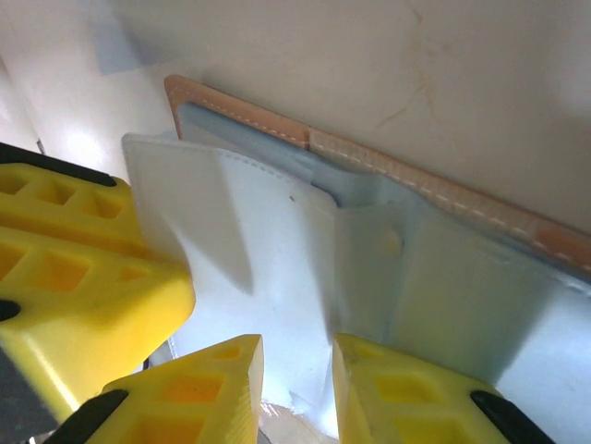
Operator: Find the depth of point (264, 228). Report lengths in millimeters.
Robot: 85
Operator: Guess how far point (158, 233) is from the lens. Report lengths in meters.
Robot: 0.093
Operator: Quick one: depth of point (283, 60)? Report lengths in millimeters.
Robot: 74
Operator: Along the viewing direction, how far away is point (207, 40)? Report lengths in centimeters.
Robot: 9.2
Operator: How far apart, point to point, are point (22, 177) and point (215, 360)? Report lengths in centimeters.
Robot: 7.6
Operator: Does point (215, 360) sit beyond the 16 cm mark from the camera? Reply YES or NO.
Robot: NO
